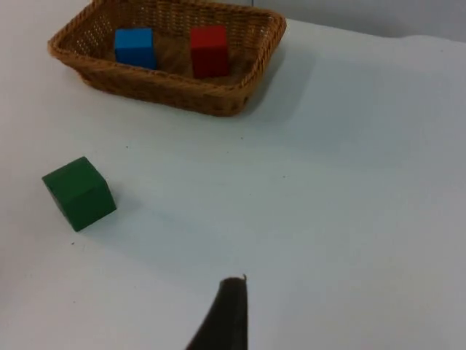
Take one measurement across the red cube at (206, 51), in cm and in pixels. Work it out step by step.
Actual span: about 5.0 cm
Edge pixels: (190, 53), (227, 50)
Span in the image = sqrt((227 - 190)^2 + (53 - 50)^2) = 37 px
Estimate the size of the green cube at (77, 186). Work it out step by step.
Actual span: about 6.6 cm
Edge pixels: (65, 165), (96, 219)
Span in the image = sqrt((96 - 65)^2 + (219 - 165)^2) = 62 px
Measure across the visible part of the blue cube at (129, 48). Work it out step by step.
Actual span: about 5.0 cm
Edge pixels: (114, 48), (153, 48)
Span in the image = 153 - 114 = 39 px
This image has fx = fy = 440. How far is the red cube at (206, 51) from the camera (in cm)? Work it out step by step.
Depth = focal length * actual span / span in the image = 440 * 5.0 / 37 = 59.5 cm
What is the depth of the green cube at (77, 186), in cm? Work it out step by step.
Depth = focal length * actual span / span in the image = 440 * 6.6 / 62 = 46.8 cm
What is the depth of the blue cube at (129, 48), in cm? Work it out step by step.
Depth = focal length * actual span / span in the image = 440 * 5.0 / 39 = 56.4 cm
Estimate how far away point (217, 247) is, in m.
0.456
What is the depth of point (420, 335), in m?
0.389
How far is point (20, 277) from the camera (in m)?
0.443
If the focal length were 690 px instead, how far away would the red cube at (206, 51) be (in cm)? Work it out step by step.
Depth = focal length * actual span / span in the image = 690 * 5.0 / 37 = 93.2 cm
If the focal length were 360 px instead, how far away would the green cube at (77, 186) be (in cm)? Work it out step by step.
Depth = focal length * actual span / span in the image = 360 * 6.6 / 62 = 38.3 cm
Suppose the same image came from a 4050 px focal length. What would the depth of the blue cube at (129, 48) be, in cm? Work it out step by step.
Depth = focal length * actual span / span in the image = 4050 * 5.0 / 39 = 519.2 cm
